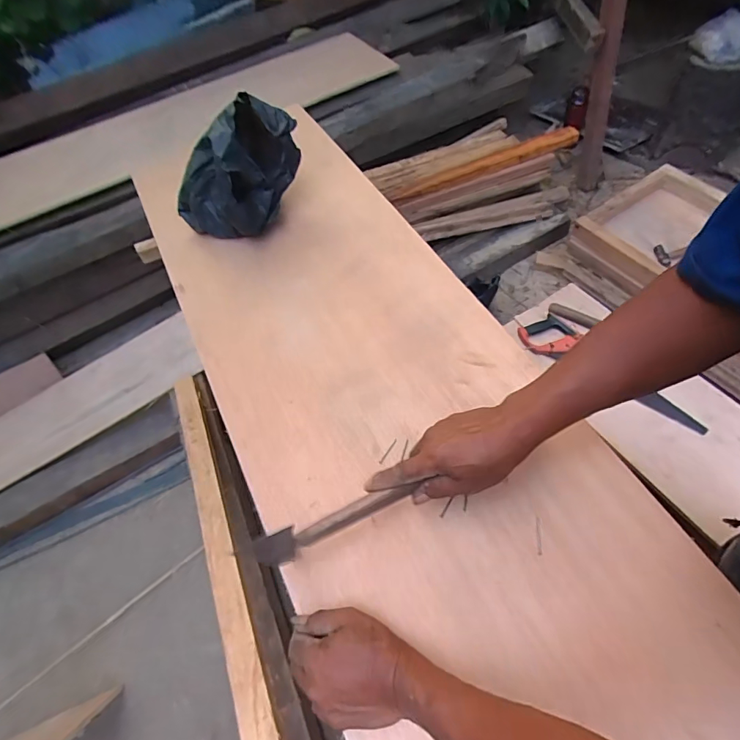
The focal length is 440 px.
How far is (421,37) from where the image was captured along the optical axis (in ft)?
5.854

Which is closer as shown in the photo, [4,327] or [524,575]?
[524,575]

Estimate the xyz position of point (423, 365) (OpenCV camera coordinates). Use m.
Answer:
(0.075, -0.007, 0.615)

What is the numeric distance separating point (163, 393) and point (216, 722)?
896 mm

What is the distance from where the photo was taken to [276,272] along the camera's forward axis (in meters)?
0.741

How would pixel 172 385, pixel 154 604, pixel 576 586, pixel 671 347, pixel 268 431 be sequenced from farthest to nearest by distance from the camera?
pixel 172 385 > pixel 154 604 > pixel 268 431 > pixel 576 586 > pixel 671 347

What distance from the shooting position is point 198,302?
0.725 m

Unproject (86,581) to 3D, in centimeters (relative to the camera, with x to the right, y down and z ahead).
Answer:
(-76.5, 57.1, 119.3)

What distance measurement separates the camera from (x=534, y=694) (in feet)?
1.372

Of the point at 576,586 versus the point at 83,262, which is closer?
the point at 576,586

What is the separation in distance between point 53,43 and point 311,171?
75.79 inches

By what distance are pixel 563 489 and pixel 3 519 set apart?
60.75 inches

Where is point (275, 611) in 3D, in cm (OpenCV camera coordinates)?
(-22.6, 57.5, 105.2)

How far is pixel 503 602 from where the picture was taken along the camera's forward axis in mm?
458

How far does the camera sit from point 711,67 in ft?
4.852

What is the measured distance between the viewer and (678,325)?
0.366 meters

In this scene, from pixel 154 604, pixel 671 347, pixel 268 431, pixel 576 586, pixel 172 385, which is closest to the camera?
pixel 671 347

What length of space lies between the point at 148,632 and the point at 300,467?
0.976 metres

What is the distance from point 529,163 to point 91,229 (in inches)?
58.26

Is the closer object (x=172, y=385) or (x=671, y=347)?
(x=671, y=347)

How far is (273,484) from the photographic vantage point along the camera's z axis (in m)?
0.557

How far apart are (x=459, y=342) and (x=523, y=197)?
123.8cm

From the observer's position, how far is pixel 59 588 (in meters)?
1.237
